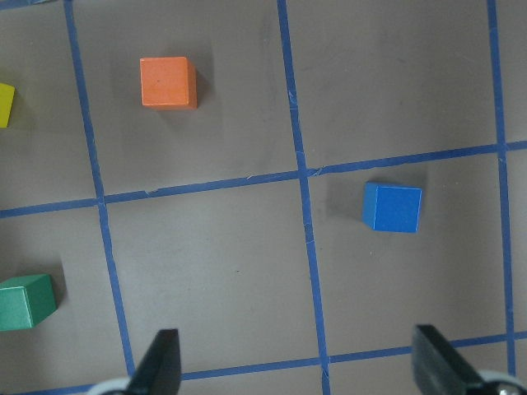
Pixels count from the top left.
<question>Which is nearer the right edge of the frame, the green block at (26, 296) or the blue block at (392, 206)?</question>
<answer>The blue block.</answer>
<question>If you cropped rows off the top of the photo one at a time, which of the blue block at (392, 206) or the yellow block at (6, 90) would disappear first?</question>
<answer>The yellow block.</answer>
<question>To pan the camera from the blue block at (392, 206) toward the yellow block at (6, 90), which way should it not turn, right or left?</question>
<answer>Right.</answer>
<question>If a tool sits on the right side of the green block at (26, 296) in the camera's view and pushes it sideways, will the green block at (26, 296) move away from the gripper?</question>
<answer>Yes.</answer>
